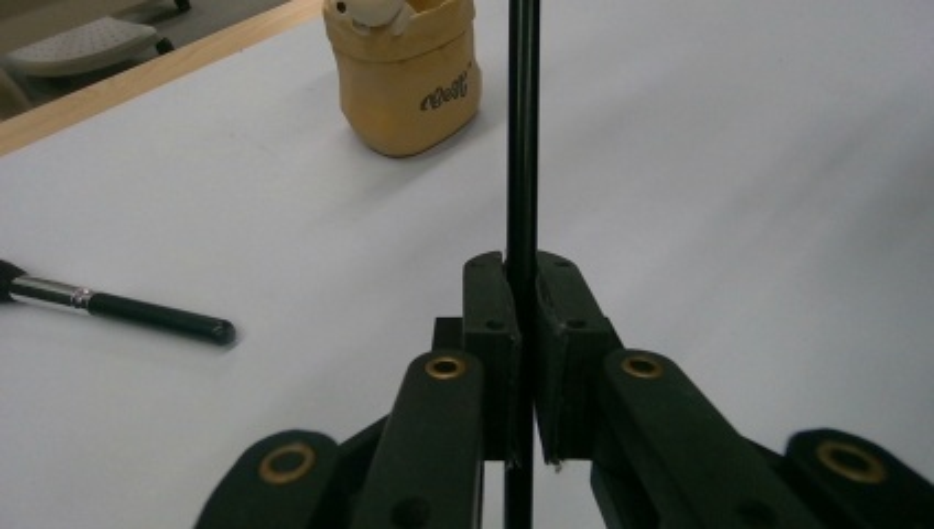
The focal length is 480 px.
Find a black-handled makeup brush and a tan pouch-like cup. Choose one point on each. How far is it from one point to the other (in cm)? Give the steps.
Black-handled makeup brush: pixel (27, 289), depth ≈ 23.2 cm
Tan pouch-like cup: pixel (410, 71), depth ≈ 24.1 cm
Offset in the image plane ≈ 21.7 cm
Depth offset = 24.1 - 23.2 = 0.9 cm
Total distance = sqrt(offset in the image plane^2 + depth offset^2) = sqrt(21.7^2 + 0.9^2) = 21.7 cm
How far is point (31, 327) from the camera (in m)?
0.232
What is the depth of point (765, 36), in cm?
32.4
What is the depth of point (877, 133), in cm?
26.0
